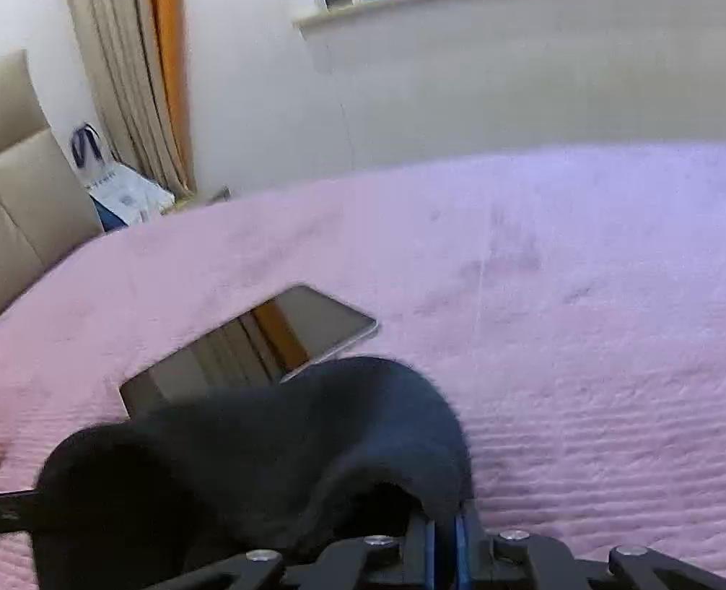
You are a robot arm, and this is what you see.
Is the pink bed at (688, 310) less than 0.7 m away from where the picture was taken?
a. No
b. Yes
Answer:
b. Yes
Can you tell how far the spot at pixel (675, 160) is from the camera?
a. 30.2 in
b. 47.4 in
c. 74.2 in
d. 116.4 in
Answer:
a. 30.2 in
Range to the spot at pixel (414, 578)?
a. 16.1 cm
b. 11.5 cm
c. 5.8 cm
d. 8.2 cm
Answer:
d. 8.2 cm
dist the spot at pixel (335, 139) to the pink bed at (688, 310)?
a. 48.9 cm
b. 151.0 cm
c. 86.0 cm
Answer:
b. 151.0 cm
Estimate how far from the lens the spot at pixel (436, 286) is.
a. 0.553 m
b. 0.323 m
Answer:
a. 0.553 m
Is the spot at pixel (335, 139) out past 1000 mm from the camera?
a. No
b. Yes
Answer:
b. Yes
